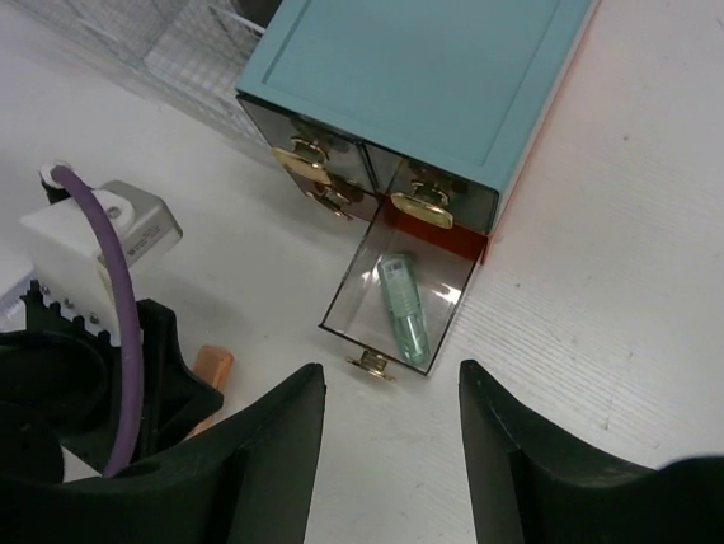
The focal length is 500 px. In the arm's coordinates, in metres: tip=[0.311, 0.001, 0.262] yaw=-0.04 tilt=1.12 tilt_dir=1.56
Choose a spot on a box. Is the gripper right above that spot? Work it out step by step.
Box: pixel (419, 76)
Where the gripper would land: (423, 409)
Gap right in the picture ≈ 0.007 m
Gap up in the picture ≈ 0.171 m
Picture right, in the arm's axes = (cos(yaw), sin(yaw)) = (cos(-0.04), sin(-0.04)) = (0.999, -0.040)
Picture up, in the arm's axes = (-sin(yaw), cos(yaw)) = (0.040, 0.999)
Move = gap right * picture right + gap up * picture up = 0.007 * (0.999, -0.040) + 0.171 * (0.040, 0.999) = (0.014, 0.171) m
Goal = tip + move = (0.311, 0.001) + (0.014, 0.171) = (0.325, 0.172) m
Distance to move = sqrt(0.014^2 + 0.171^2) = 0.172 m
Lined up (within 0.02 m)? 0.172 >= 0.02, so no
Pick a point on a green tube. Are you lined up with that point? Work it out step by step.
Green tube: pixel (404, 312)
Where the gripper would land: (423, 409)
Gap right in the picture ≈ -0.013 m
Gap up in the picture ≈ 0.073 m
Picture right, in the arm's axes = (cos(yaw), sin(yaw)) = (cos(-0.04), sin(-0.04)) = (0.999, -0.040)
Picture up, in the arm's axes = (-sin(yaw), cos(yaw)) = (0.040, 0.999)
Move = gap right * picture right + gap up * picture up = -0.013 * (0.999, -0.040) + 0.073 * (0.040, 0.999) = (-0.010, 0.073) m
Goal = tip + move = (0.311, 0.001) + (-0.010, 0.073) = (0.301, 0.074) m
Distance to move = sqrt((-0.010)^2 + 0.073^2) = 0.074 m
Lined up (within 0.02 m)? 0.074 >= 0.02, so no
